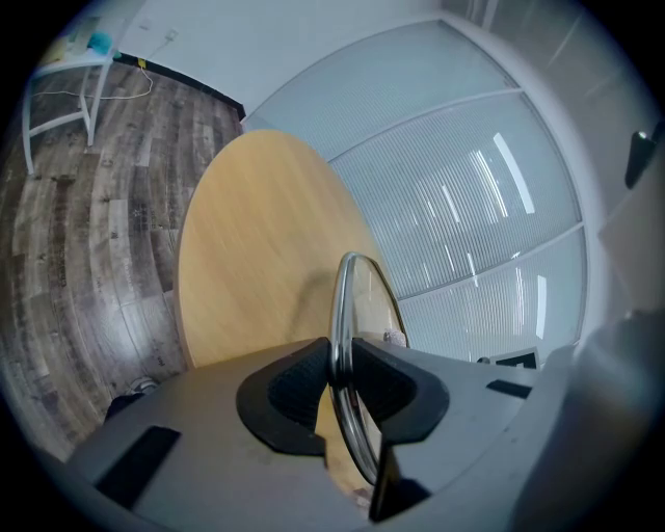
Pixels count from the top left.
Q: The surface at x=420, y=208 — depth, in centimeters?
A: 85.1
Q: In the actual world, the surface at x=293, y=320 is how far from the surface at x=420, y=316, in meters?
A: 1.065
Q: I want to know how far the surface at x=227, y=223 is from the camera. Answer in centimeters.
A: 11.7
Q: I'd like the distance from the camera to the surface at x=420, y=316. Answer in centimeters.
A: 96.2
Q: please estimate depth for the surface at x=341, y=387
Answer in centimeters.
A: 8.9
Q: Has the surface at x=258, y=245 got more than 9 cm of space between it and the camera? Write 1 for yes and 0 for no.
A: 1
